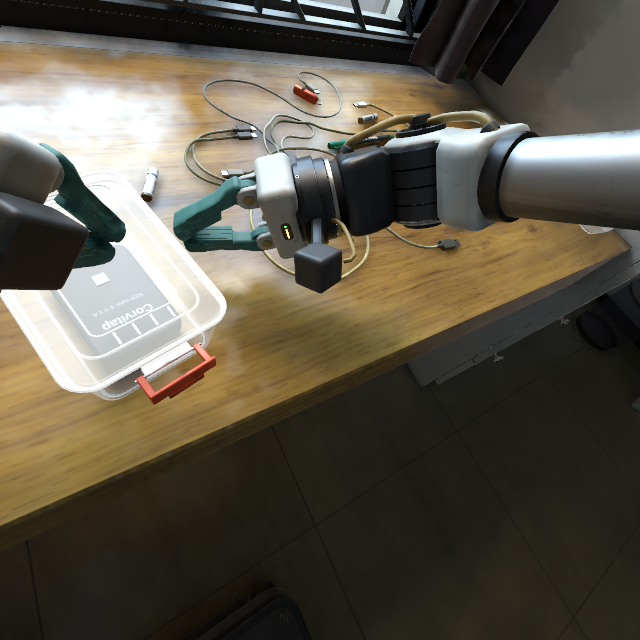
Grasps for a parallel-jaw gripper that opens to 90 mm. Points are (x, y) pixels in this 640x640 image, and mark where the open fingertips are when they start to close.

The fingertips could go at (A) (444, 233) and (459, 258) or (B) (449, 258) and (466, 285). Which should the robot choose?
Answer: A

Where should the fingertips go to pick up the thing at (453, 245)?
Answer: [[435, 237], [449, 257]]

